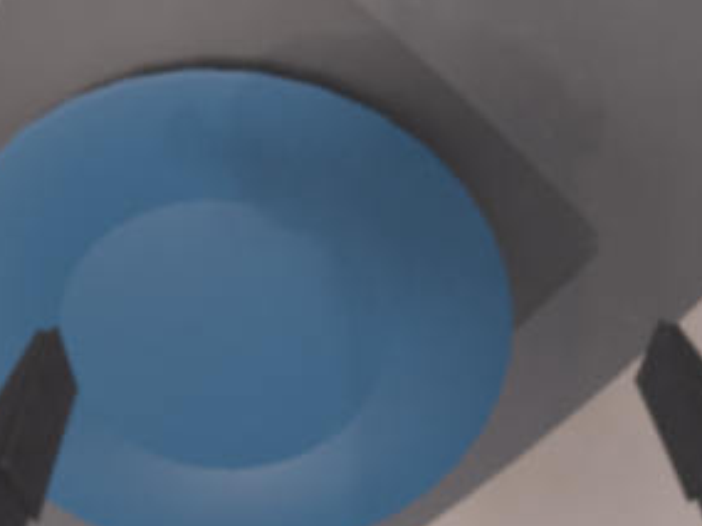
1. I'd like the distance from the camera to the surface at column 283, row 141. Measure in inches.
Roughly 8.2 in.
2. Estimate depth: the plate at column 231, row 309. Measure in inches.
Roughly 9.6 in from the viewpoint.
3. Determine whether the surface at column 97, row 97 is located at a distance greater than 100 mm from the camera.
yep
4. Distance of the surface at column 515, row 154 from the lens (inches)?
About 9.1 in.
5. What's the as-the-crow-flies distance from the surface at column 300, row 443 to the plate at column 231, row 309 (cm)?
Straight line: 7.3 cm.
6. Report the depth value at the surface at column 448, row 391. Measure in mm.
It's about 263 mm away.
